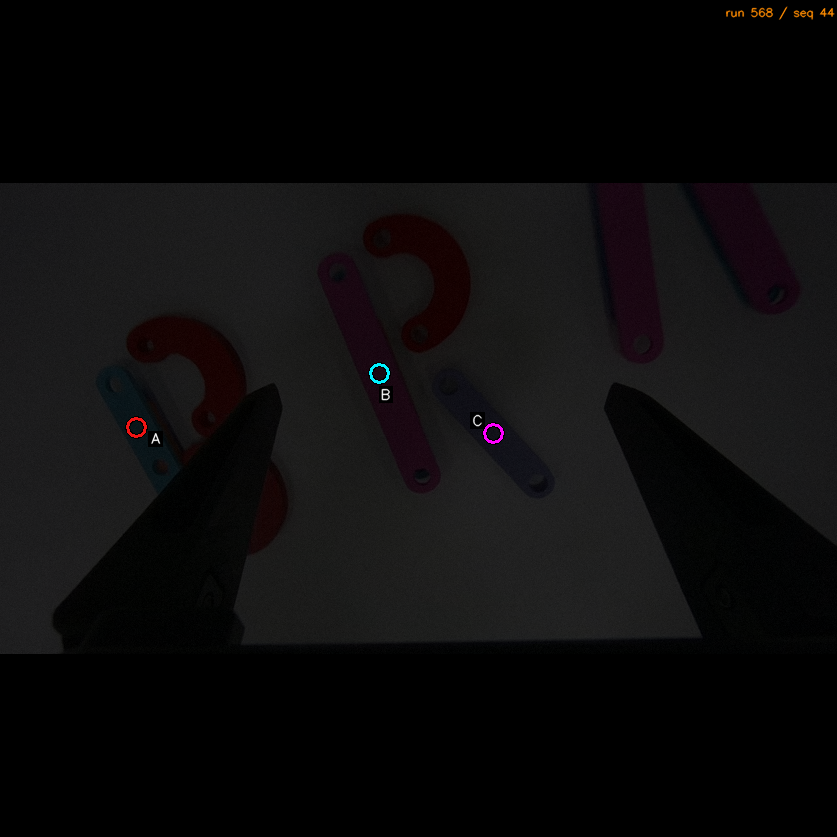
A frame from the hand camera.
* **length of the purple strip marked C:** 0.088 m.
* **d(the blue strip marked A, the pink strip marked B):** 0.138 m.
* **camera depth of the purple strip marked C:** 0.223 m.
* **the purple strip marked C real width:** 0.019 m.
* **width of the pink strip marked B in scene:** 0.020 m.
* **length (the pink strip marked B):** 0.130 m.
